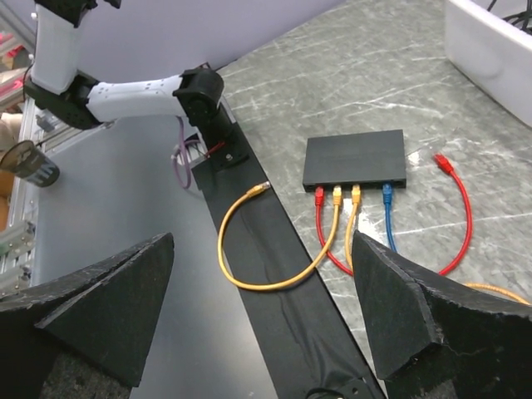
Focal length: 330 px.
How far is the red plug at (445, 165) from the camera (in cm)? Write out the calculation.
Physical size ~ 3.6 cm
Edges: (435, 155), (451, 171)
Size in the image = sqrt((451 - 435)**2 + (171 - 155)**2) = 23 px
Depth = focal length * physical size / size in the image = 330 * 3.6 / 23 = 51.7 cm
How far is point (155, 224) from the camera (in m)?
0.616
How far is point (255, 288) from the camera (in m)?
0.473
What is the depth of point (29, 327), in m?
0.062
